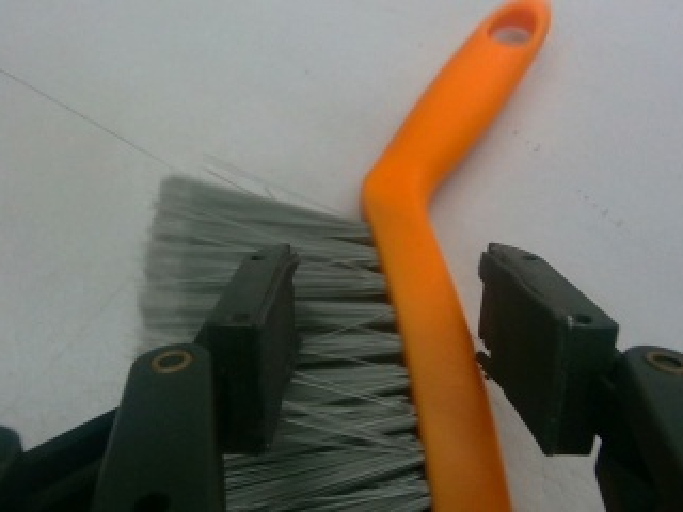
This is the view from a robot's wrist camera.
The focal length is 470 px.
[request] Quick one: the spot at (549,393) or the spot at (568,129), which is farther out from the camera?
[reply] The spot at (568,129) is further away.
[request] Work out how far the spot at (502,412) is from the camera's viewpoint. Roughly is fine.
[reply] Looks like 10 cm.
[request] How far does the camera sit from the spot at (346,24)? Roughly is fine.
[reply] The depth is 19 cm.
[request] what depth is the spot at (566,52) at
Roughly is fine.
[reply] It's roughly 18 cm from the lens.
